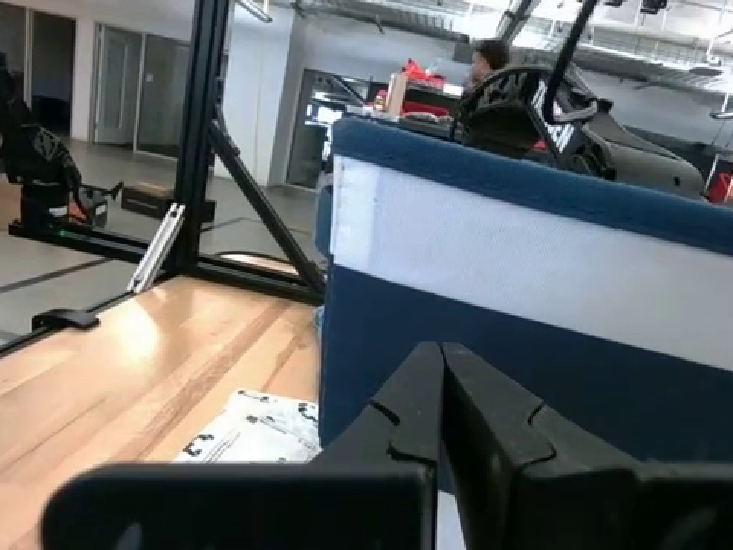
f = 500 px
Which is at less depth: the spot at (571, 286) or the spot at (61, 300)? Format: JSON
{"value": "spot at (571, 286)"}

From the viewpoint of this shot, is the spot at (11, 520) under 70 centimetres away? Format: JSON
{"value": true}

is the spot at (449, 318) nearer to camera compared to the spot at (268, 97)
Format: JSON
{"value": true}

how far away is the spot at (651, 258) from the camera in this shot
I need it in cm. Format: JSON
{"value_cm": 11.9}

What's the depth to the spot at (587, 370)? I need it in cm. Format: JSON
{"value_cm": 13.0}

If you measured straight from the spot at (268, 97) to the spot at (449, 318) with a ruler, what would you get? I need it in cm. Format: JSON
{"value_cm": 535.5}

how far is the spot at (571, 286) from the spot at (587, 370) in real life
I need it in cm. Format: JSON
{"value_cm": 2.4}

